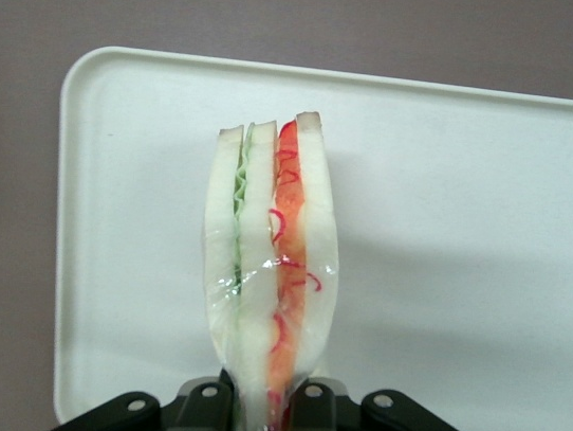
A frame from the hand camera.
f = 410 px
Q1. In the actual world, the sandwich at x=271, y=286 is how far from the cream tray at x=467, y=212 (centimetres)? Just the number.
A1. 17.5

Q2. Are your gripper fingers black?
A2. Yes, my gripper fingers are black.

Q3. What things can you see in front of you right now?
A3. I can see a sandwich in clear wrapping, a pale tray, a grey-brown surface around it, and the black fingers of my gripper.

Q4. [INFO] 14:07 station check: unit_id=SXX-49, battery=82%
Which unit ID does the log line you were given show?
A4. The log line shows the unit ID SXX-49.

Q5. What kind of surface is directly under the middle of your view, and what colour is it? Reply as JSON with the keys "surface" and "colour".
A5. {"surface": "tray", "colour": "off-white"}

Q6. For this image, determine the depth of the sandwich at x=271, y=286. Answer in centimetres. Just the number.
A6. 13.2

